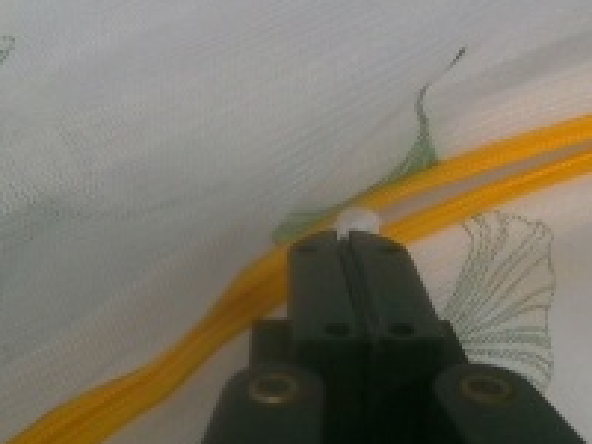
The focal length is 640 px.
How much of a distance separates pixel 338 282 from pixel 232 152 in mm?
34

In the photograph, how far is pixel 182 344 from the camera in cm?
10.9

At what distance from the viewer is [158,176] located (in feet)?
0.34

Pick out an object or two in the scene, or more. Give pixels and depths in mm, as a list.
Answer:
- orange zipper (99, 404): 99 mm

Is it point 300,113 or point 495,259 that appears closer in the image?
point 300,113

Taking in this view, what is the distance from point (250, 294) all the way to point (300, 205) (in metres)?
0.02

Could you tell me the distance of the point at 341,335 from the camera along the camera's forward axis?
0.267 feet

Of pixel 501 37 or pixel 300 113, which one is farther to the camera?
pixel 501 37

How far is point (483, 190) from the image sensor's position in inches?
5.64

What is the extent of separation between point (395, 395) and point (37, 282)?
0.178ft

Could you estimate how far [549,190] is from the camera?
0.15m

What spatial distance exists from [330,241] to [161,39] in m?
0.04

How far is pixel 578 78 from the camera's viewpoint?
15.9 cm

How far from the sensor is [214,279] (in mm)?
112

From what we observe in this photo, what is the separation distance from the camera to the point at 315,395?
2.77 inches

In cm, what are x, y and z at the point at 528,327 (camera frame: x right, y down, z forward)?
(5.5, 2.5, 15.1)

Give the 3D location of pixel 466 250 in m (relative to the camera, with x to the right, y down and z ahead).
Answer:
(0.038, 0.006, 0.143)
